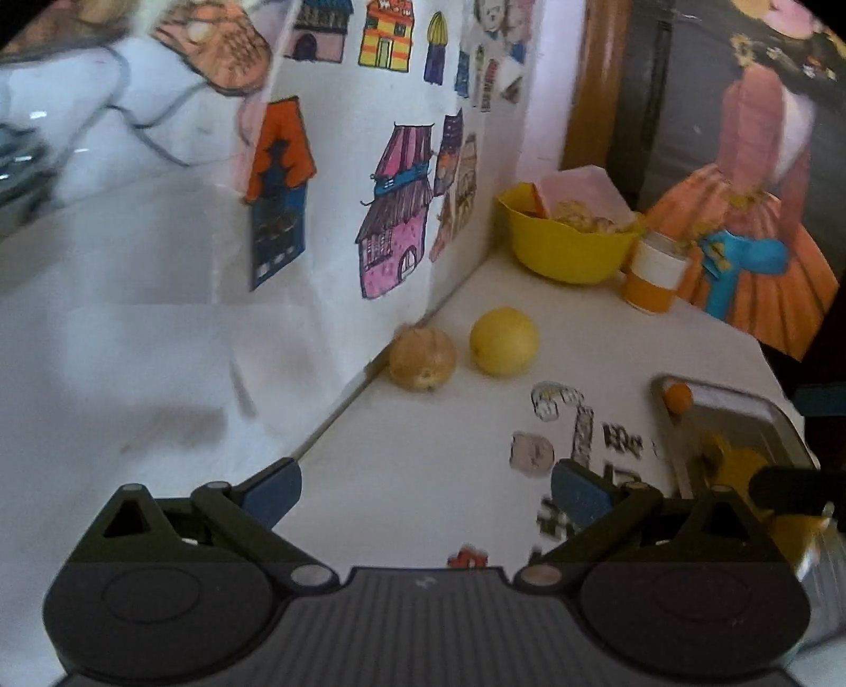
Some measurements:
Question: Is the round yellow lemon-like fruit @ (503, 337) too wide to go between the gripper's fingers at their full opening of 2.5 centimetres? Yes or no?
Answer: yes

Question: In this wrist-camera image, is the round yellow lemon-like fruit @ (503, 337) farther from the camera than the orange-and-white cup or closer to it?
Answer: closer

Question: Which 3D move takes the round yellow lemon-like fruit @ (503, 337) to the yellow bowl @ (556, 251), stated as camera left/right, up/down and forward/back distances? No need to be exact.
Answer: right: 10 centimetres, up: 12 centimetres, forward: 16 centimetres

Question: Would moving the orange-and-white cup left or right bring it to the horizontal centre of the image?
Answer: left

